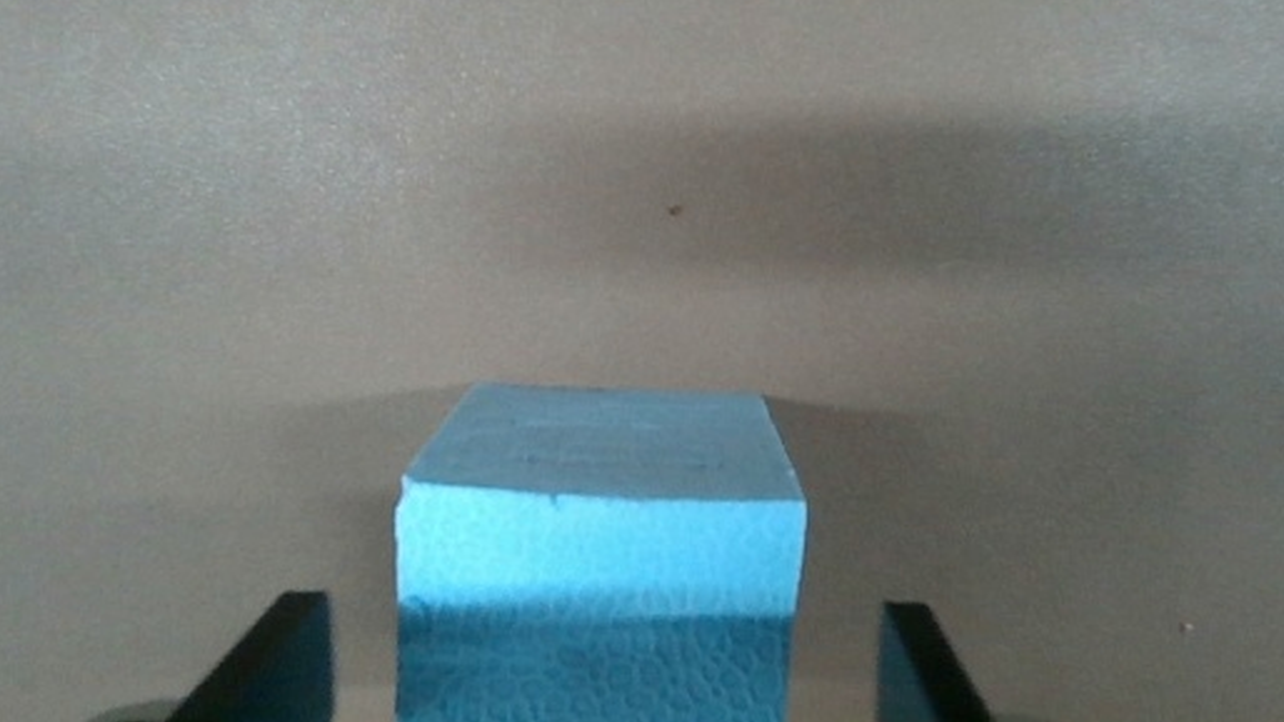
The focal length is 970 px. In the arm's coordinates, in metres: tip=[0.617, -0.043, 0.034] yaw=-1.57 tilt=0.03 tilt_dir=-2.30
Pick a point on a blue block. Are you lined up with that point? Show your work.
Blue block: pixel (603, 648)
Going straight down, the gripper lands at: (606, 661)
Gap right in the picture ≈ 0.001 m
Gap up in the picture ≈ 0.014 m
Picture right, in the arm's axes = (cos(yaw), sin(yaw)) = (cos(-1.57), sin(-1.57)) = (0.001, -1.000)
Picture up, in the arm's axes = (-sin(yaw), cos(yaw)) = (1.000, 0.001)
Move = gap right * picture right + gap up * picture up = 0.001 * (0.001, -1.000) + 0.014 * (1.000, 0.001) = (0.014, -0.001) m
New position = tip + move = (0.617, -0.043) + (0.014, -0.001) = (0.631, -0.044) m
Length of the move = sqrt(0.014^2 + (-0.001)^2) = 0.014 m
Lined up (within 0.02 m)? 0.014 < 0.02, so yes
